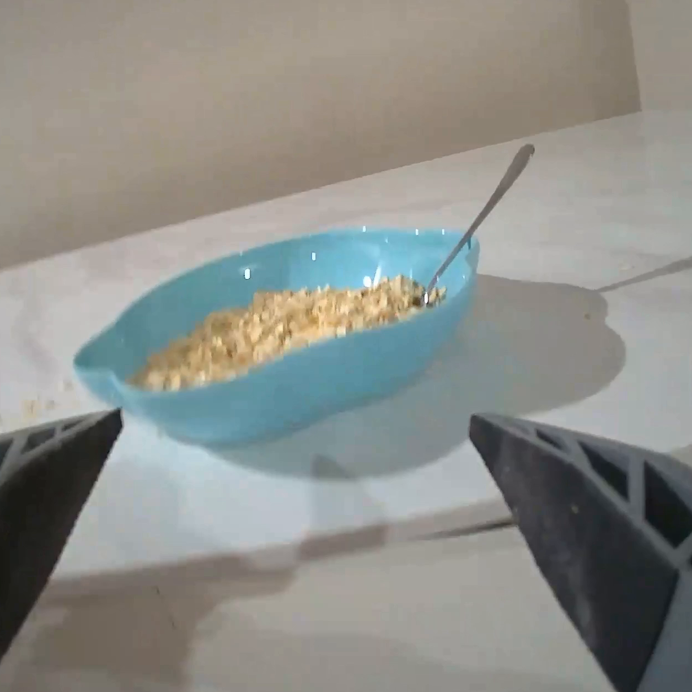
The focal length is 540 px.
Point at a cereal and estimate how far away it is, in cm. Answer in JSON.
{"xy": [234, 339], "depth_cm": 34.8}
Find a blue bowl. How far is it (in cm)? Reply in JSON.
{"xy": [327, 377], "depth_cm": 24.4}
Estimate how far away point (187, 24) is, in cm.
102.0
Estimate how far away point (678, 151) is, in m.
0.524
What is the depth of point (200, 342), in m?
0.361
